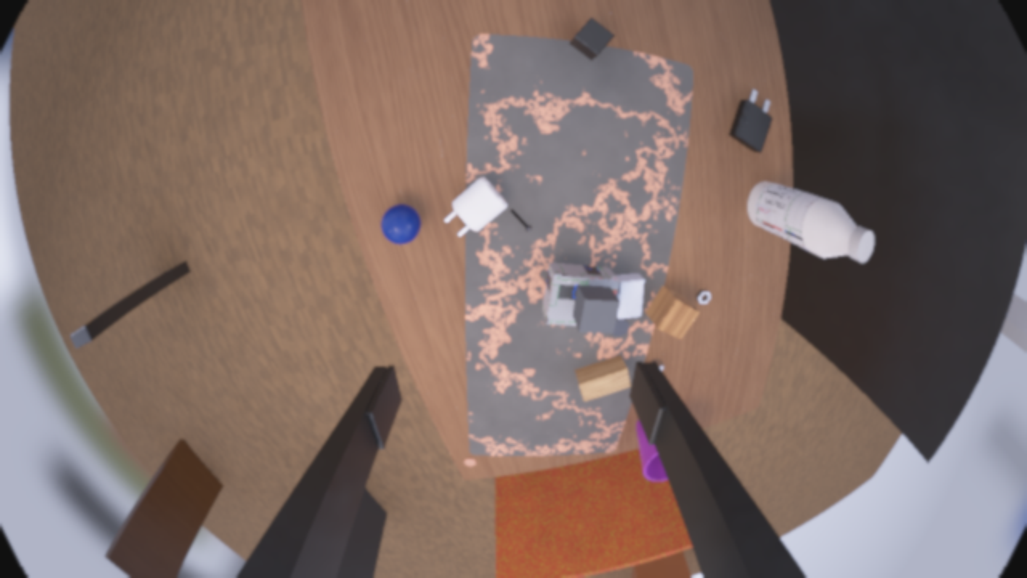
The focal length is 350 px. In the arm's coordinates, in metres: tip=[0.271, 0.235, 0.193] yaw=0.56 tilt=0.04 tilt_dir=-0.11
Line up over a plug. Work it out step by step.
Plug: pixel (477, 206)
Where the gripper would land: (505, 222)
Error right in the image ≈ -0.026 m
Error up in the image ≈ 0.023 m
Image right, in the arm's axes = (cos(yaw), sin(yaw)) = (cos(0.56), sin(0.56)) = (0.847, 0.531)
Image up, in the arm's axes = (-sin(yaw), cos(yaw)) = (-0.531, 0.847)
Move = error right * image right + error up * image up = -0.026 * (0.847, 0.531) + 0.023 * (-0.531, 0.847) = (-0.034, 0.006) m
Goal = tip + move = (0.271, 0.235) + (-0.034, 0.006) = (0.237, 0.241) m
Length of the move = sqrt((-0.034)^2 + 0.006^2) = 0.035 m
Lined up before the move (within 0.02 m)? 0.035 >= 0.02, so no
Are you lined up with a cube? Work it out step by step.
Cube: pixel (596, 309)
Where the gripper would land: (505, 222)
Error right in the image ≈ 0.080 m
Error up in the image ≈ -0.063 m
Image right, in the arm's axes = (cos(yaw), sin(yaw)) = (cos(0.56), sin(0.56)) = (0.847, 0.531)
Image up, in the arm's axes = (-sin(yaw), cos(yaw)) = (-0.531, 0.847)
Move = error right * image right + error up * image up = 0.080 * (0.847, 0.531) + (-0.063) * (-0.531, 0.847) = (0.101, -0.011) m
Goal = tip + move = (0.271, 0.235) + (0.101, -0.011) = (0.372, 0.224) m
Length of the move = sqrt(0.101^2 + (-0.011)^2) = 0.102 m
Lined up (within 0.02 m)? 0.102 >= 0.02, so no
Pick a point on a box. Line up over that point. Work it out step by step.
Box: pixel (568, 288)
Where the gripper would land: (505, 222)
Error right in the image ≈ 0.060 m
Error up in the image ≈ -0.057 m
Image right, in the arm's axes = (cos(yaw), sin(yaw)) = (cos(0.56), sin(0.56)) = (0.847, 0.531)
Image up, in the arm's axes = (-sin(yaw), cos(yaw)) = (-0.531, 0.847)
Move = error right * image right + error up * image up = 0.060 * (0.847, 0.531) + (-0.057) * (-0.531, 0.847) = (0.081, -0.016) m
Goal = tip + move = (0.271, 0.235) + (0.081, -0.016) = (0.352, 0.219) m
Length of the move = sqrt(0.081^2 + (-0.016)^2) = 0.083 m
Lined up before the move (within 0.02 m)? 0.083 >= 0.02, so no
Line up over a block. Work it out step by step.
Block: pixel (629, 296)
Where the gripper would land: (505, 222)
Error right in the image ≈ 0.133 m
Error up in the image ≈ -0.076 m
Image right, in the arm's axes = (cos(yaw), sin(yaw)) = (cos(0.56), sin(0.56)) = (0.847, 0.531)
Image up, in the arm's axes = (-sin(yaw), cos(yaw)) = (-0.531, 0.847)
Move = error right * image right + error up * image up = 0.133 * (0.847, 0.531) + (-0.076) * (-0.531, 0.847) = (0.153, 0.006) m
Goal = tip + move = (0.271, 0.235) + (0.153, 0.006) = (0.424, 0.241) m
Length of the move = sqrt(0.153^2 + 0.006^2) = 0.153 m
Lined up before the move (within 0.02 m)? 0.153 >= 0.02, so no
